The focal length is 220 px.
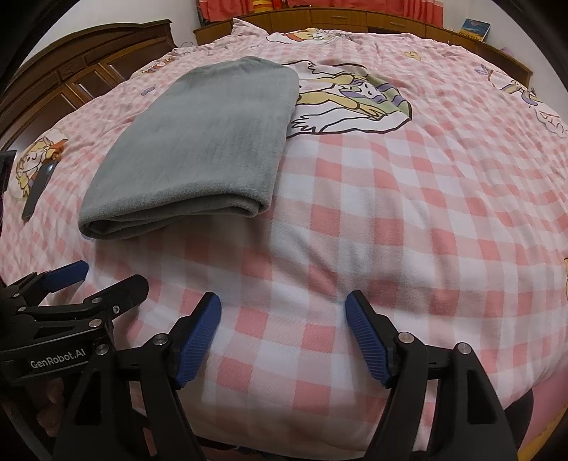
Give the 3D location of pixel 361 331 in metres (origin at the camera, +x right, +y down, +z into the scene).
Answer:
(0.034, 0.042, 0.088)

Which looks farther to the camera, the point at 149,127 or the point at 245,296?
the point at 149,127

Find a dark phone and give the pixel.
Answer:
(37, 191)

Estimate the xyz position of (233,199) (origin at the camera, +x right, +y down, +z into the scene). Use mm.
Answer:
(-21, -16, 89)

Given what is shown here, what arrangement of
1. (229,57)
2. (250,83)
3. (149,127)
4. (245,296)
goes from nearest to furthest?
(245,296) → (149,127) → (250,83) → (229,57)

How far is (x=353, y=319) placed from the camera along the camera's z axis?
96 millimetres

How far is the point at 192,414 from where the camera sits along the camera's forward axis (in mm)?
79

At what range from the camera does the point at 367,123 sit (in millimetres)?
162

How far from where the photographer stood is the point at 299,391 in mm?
80

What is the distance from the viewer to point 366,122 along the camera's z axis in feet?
0.532

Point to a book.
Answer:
(476, 26)

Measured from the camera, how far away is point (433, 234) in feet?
0.342

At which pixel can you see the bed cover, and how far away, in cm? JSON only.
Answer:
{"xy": [408, 212], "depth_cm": 11.1}

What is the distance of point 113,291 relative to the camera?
90 millimetres

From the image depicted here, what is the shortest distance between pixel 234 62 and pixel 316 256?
23.2cm

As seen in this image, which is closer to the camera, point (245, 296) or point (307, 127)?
point (245, 296)

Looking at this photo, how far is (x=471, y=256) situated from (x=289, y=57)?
17.39 inches

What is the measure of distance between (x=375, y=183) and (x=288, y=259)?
0.068m

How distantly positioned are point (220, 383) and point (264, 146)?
4.71 inches

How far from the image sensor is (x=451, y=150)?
148 mm
